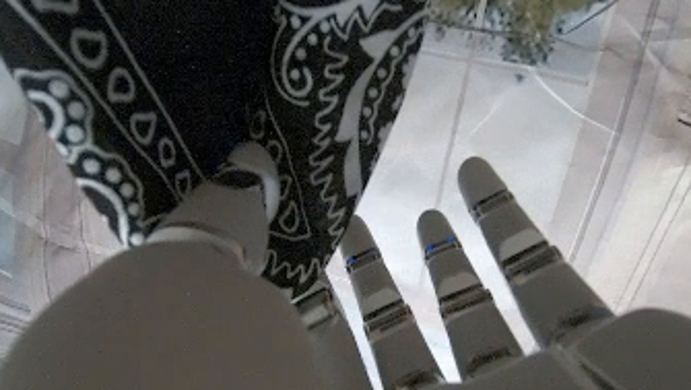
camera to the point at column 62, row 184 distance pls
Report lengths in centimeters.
approx. 48.3 cm

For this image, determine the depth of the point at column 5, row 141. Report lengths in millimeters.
approx. 536 mm

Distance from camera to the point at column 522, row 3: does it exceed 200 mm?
yes

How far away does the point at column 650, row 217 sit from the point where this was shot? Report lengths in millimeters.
approx. 300 mm

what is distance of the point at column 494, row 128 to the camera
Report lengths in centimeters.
approx. 32.0 cm

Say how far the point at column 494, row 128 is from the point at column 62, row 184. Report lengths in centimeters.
approx. 42.1 cm

